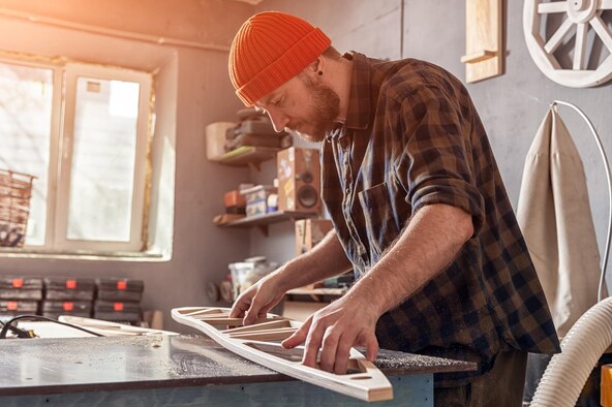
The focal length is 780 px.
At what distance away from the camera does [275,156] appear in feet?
17.3

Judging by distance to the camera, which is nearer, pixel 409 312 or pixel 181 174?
pixel 409 312

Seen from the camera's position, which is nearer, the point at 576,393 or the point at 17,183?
the point at 576,393

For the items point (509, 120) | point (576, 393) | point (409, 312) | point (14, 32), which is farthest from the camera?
point (14, 32)

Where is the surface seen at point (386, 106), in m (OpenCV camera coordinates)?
(0.17, -0.21, 1.69)

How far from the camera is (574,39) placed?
303cm

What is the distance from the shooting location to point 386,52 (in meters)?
4.31

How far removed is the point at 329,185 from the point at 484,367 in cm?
69

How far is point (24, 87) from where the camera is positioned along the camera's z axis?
219 inches

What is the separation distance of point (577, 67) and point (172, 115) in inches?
130

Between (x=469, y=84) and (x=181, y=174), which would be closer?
(x=469, y=84)

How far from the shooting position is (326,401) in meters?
1.33

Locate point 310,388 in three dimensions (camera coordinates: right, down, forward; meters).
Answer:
(0.01, 0.32, 1.32)

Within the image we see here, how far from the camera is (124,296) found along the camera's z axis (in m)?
5.03

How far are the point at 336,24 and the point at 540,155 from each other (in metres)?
2.32

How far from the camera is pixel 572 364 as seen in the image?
2.32 meters

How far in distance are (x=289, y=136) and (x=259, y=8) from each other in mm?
1292

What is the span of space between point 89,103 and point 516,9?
11.2 ft

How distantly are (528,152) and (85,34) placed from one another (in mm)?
3495

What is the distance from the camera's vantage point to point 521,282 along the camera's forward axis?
1654mm

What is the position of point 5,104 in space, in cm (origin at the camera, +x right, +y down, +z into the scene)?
(-211, -70, 547)

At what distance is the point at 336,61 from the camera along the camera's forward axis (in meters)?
1.86

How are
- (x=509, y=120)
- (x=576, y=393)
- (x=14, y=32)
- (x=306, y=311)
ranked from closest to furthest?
(x=576, y=393) < (x=509, y=120) < (x=306, y=311) < (x=14, y=32)
